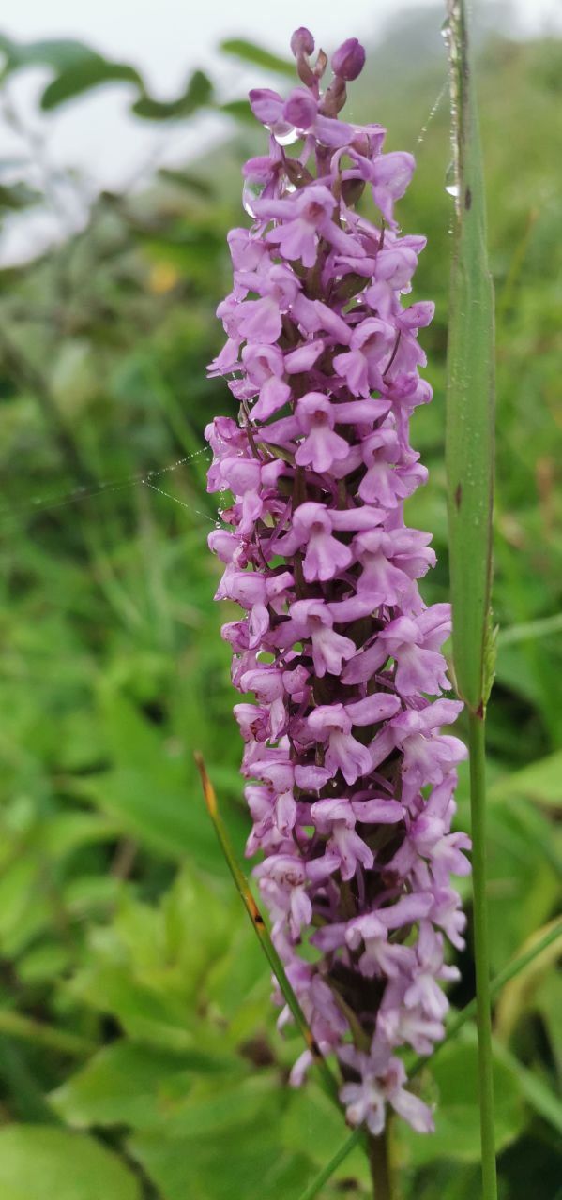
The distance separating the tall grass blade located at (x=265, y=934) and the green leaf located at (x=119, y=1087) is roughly 0.067 m.
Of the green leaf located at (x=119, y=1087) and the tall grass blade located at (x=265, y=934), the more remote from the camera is the green leaf.
